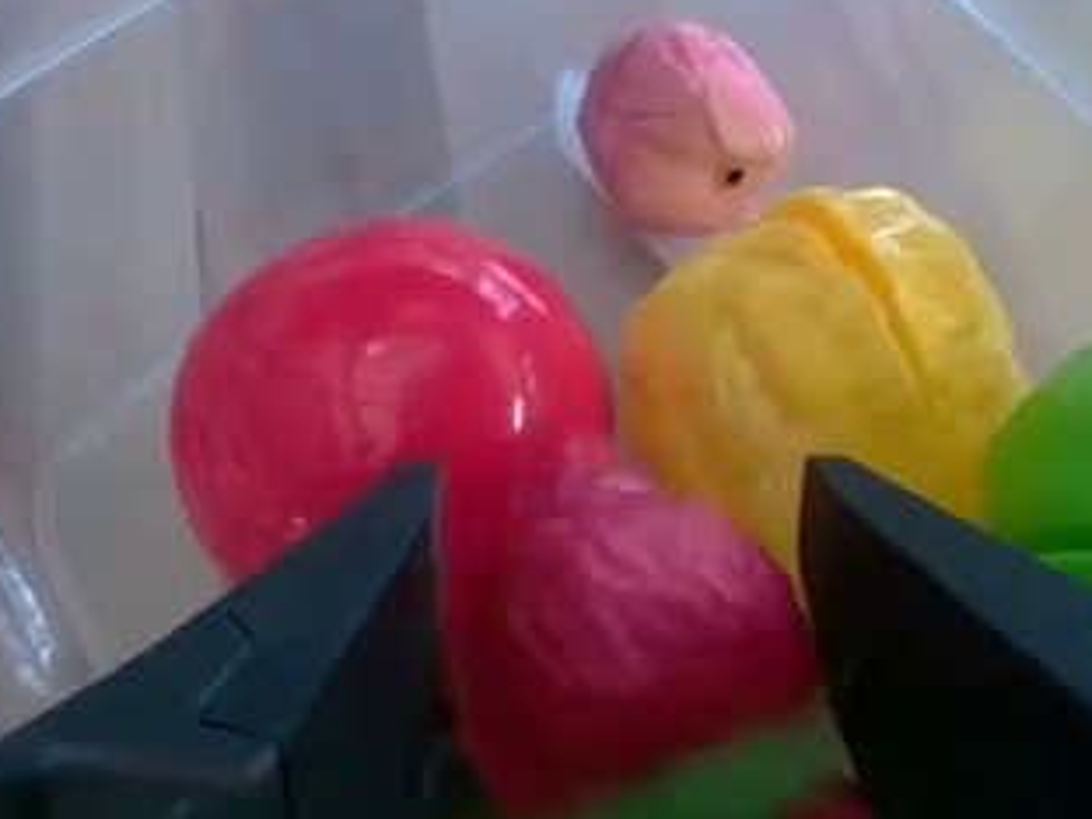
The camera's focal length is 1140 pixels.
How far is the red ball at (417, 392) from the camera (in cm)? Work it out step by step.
Physical span ≈ 5.0 cm
Edge pixels: (174, 407), (604, 382)
Span in pixels = √((604 - 174)² + (407 - 382)²) = 431 px
Depth = focal length · physical span / span in pixels = 1140 · 5.0 / 431 = 13.2 cm
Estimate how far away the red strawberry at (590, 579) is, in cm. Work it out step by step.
Physical span ≈ 2.7 cm
Edge pixels: (548, 481), (670, 760)
Span in pixels = √((670 - 548)² + (760 - 481)²) = 305 px
Depth = focal length · physical span / span in pixels = 1140 · 2.7 / 305 = 10.1 cm
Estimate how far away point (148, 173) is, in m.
0.192
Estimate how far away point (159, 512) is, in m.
0.171
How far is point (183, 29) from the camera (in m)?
0.202
